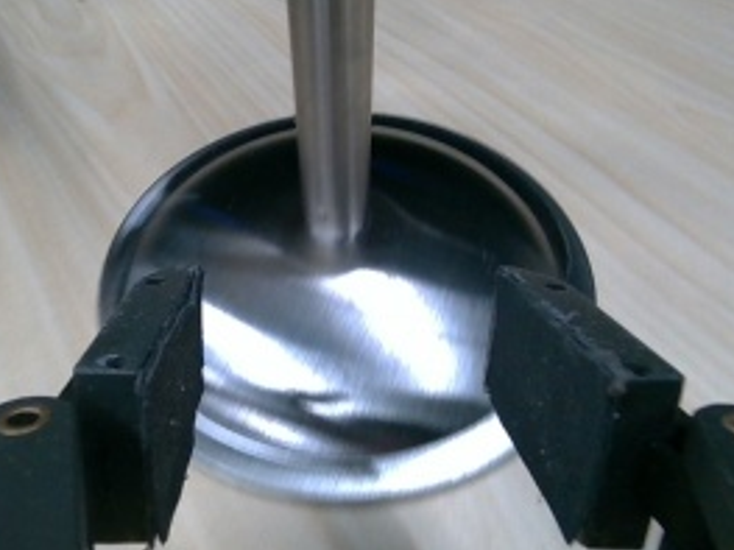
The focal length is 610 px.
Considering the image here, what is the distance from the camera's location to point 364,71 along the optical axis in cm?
13.5

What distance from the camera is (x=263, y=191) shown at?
197 millimetres

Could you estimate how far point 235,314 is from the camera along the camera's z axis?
17.2 centimetres

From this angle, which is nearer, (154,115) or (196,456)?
(196,456)

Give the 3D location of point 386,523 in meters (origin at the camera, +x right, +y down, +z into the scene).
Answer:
(0.004, 0.057, 0.142)

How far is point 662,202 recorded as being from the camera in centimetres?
21.2

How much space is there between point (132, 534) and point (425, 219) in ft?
0.46

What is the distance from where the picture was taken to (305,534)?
0.458 feet

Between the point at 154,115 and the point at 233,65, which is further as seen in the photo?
the point at 233,65

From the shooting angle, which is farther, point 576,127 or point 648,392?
point 576,127

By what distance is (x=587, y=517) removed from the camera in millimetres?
78

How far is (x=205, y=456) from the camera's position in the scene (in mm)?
148

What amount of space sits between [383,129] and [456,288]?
0.242 ft

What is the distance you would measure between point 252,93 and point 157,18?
85 mm

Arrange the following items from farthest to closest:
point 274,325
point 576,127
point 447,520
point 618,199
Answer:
point 576,127
point 618,199
point 274,325
point 447,520

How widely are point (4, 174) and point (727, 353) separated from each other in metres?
0.24

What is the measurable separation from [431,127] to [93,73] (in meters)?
0.15

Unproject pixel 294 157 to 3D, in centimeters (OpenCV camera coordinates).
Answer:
(-2.5, -4.0, 20.7)

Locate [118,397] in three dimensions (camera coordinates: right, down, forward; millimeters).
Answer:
(-28, 14, 65)

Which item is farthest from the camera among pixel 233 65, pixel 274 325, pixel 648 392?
pixel 233 65

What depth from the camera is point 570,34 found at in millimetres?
277

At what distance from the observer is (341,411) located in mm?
156
